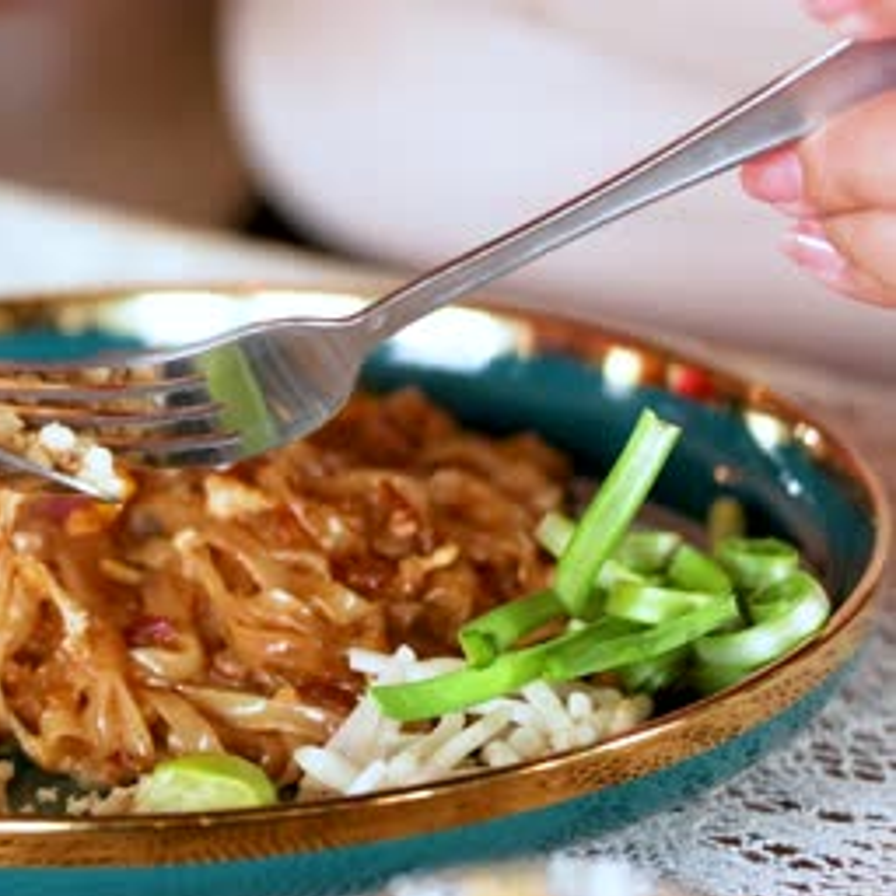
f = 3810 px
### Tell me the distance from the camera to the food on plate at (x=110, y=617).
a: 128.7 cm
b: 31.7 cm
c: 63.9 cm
c: 63.9 cm

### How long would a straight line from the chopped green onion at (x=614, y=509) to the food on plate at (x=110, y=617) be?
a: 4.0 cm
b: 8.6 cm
b: 8.6 cm

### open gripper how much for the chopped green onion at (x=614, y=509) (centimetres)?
0.7 cm.

